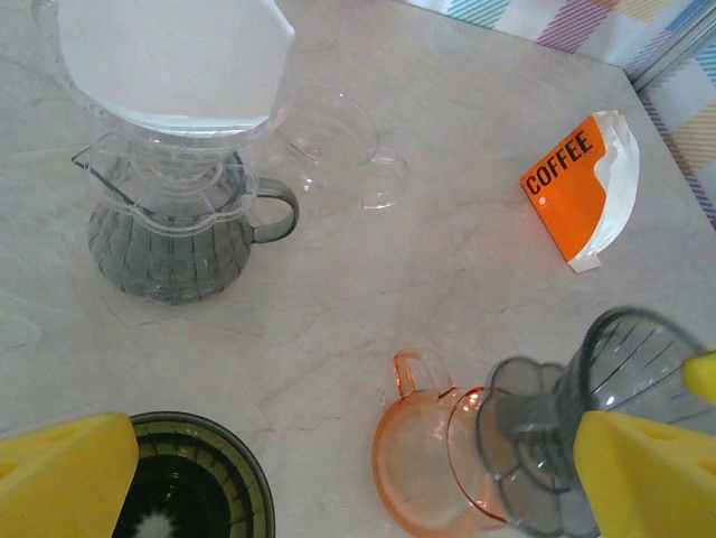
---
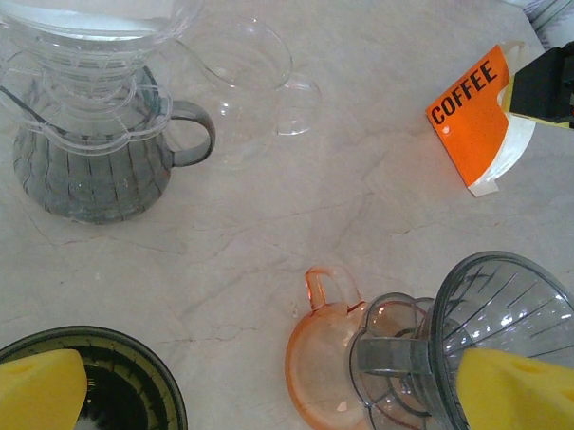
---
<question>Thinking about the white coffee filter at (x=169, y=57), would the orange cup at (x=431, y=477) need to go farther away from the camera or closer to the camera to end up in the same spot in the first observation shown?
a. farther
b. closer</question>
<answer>b</answer>
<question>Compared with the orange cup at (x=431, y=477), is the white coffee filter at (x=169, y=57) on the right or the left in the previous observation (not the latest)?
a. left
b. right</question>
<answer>a</answer>
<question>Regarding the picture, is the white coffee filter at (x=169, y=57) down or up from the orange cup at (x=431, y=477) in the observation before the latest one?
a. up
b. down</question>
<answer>a</answer>
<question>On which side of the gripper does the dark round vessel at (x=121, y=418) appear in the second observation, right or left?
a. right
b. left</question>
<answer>b</answer>
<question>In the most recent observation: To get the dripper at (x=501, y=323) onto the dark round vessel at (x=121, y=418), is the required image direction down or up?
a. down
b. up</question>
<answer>a</answer>
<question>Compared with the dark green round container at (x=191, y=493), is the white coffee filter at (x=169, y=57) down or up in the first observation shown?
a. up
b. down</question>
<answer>a</answer>
